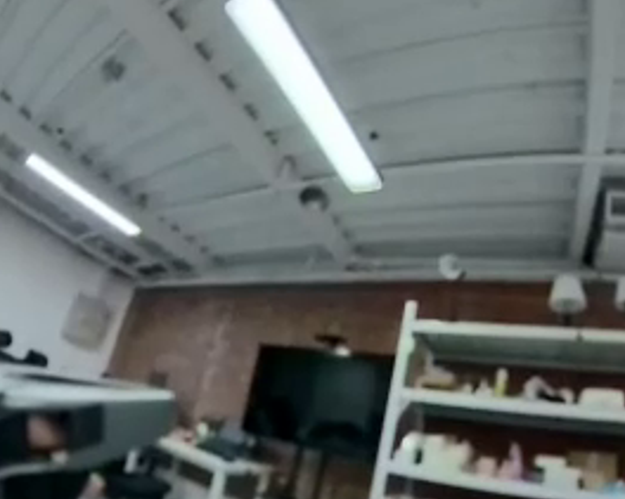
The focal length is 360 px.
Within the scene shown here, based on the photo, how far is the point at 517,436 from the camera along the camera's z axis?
1831 millimetres

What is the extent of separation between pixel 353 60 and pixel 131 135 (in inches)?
80.01

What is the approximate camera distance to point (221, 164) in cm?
303.3

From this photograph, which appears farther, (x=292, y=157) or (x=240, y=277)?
(x=240, y=277)

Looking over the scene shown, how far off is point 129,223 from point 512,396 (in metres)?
3.753

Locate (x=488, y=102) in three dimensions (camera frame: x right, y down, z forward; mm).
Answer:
(913, -842, 1797)

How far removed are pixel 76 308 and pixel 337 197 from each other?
436.1 cm

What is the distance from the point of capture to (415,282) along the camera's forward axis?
2.981m

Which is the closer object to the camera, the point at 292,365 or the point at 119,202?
the point at 292,365

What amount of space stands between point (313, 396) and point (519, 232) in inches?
80.27

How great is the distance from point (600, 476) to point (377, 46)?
2.408 meters

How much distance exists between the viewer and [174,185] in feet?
11.477

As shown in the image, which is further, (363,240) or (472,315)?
(363,240)

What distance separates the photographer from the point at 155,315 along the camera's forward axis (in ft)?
16.102

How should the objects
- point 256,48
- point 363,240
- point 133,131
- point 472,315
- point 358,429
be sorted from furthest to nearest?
point 363,240
point 133,131
point 472,315
point 358,429
point 256,48

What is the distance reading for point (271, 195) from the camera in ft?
10.513

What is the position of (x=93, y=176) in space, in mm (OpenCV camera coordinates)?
(-2209, -806, 3550)

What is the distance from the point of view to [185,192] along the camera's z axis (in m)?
3.549

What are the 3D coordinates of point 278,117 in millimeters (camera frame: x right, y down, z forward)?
(-237, -873, 2413)

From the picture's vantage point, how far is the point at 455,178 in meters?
2.366

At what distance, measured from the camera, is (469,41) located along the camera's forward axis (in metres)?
1.564

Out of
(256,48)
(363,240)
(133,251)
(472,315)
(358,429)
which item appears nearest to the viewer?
(256,48)

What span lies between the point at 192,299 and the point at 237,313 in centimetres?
94.2
